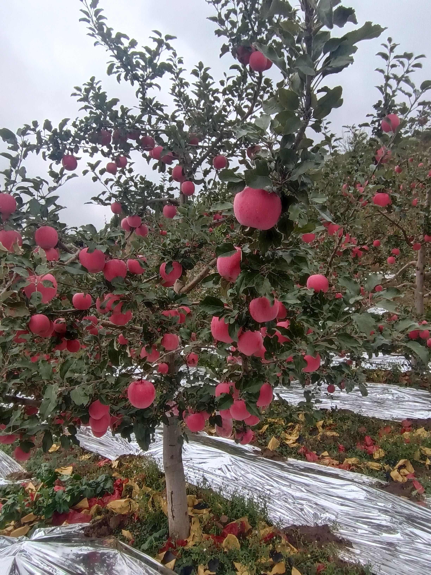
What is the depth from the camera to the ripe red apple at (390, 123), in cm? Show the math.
Opposite edges: (380, 123), (400, 123)
Actual span across the line of sight ~ 13.1 cm
Span in pixels = 400 - 380 = 20 px
Focal length ~ 330 px
Depth = focal length * actual span / span in pixels = 330 * 13.1 / 20 = 216.2 cm
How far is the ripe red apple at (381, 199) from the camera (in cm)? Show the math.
Opposite edges: (372, 199), (391, 199)
Actual span across the line of sight ~ 14.5 cm
Span in pixels = 391 - 372 = 19 px
Depth = focal length * actual span / span in pixels = 330 * 14.5 / 19 = 251.8 cm
